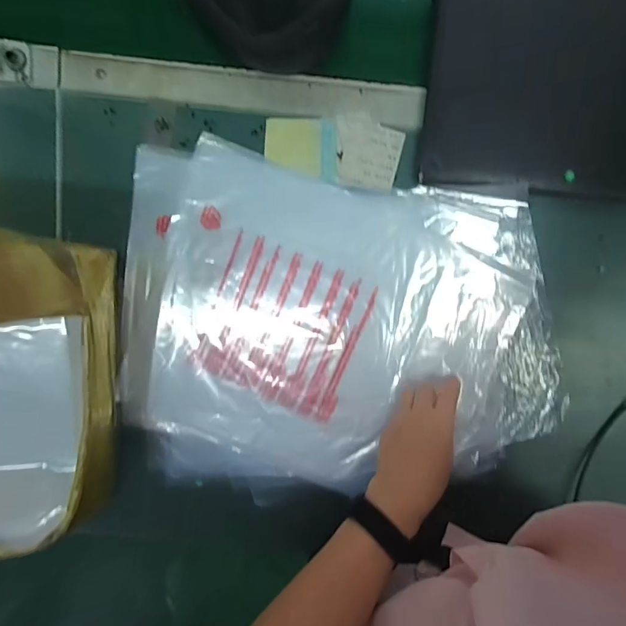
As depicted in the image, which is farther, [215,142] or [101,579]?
[101,579]

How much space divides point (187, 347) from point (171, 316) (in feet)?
0.129

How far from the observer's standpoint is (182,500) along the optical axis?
1.398 metres

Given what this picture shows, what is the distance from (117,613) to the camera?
1392mm

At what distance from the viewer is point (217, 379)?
476mm

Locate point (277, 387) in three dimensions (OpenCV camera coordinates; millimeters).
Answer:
(-39, 89, 471)

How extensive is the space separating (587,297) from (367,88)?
0.333 metres

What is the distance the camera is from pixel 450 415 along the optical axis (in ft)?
1.271

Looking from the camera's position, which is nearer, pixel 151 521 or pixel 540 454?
pixel 540 454

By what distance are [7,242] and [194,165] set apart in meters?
0.193

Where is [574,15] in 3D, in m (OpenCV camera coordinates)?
(0.256, -0.288, 0.393)

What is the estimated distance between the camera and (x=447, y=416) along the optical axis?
0.386 metres

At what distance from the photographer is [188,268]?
1.544ft

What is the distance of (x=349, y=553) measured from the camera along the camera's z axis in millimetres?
331

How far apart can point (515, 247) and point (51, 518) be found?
55.6 centimetres

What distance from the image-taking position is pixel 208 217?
0.463 metres

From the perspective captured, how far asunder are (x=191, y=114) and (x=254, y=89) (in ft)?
0.238

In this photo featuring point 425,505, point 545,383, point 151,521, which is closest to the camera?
point 425,505

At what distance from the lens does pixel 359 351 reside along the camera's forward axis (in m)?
0.459

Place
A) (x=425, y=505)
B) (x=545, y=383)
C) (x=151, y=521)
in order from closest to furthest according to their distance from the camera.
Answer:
(x=425, y=505), (x=545, y=383), (x=151, y=521)

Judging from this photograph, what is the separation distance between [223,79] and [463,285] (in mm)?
337

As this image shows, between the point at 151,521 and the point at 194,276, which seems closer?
the point at 194,276

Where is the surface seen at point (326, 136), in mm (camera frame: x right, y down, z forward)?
(16, -186, 444)
